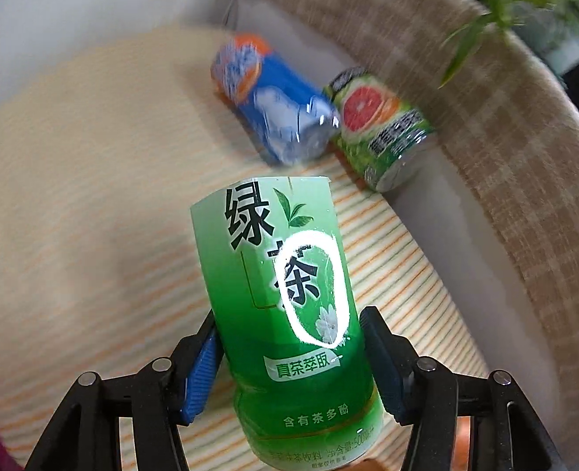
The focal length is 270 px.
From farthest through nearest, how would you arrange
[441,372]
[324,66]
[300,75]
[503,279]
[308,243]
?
1. [300,75]
2. [324,66]
3. [503,279]
4. [308,243]
5. [441,372]

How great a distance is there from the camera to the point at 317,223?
0.093 metres

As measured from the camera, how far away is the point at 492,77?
137mm

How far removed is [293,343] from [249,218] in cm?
4.2

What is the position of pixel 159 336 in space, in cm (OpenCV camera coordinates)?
(-8.8, 6.7, 15.8)

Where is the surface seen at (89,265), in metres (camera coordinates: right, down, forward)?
(-0.147, 0.021, 0.158)

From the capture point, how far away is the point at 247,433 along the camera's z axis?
90mm

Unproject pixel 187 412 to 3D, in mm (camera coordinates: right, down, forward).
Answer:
(-29, 49, 60)

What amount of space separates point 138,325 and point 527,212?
1.021ft

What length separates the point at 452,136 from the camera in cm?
19.5

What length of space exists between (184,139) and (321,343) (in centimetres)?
21.2

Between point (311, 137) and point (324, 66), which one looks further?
point (324, 66)

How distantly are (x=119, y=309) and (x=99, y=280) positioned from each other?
2.7 centimetres

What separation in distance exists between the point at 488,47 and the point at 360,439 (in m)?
0.260

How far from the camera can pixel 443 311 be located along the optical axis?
234 mm

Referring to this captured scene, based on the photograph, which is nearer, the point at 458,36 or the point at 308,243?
the point at 308,243

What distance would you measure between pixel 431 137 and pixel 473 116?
1.76 inches

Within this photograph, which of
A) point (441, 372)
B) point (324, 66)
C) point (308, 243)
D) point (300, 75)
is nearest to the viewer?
point (441, 372)

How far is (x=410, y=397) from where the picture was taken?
0.201ft

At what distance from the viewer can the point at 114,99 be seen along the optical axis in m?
0.215

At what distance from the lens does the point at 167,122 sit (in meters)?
0.223

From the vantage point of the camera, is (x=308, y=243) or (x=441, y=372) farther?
(x=308, y=243)

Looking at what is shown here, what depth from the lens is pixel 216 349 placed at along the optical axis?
0.096 meters
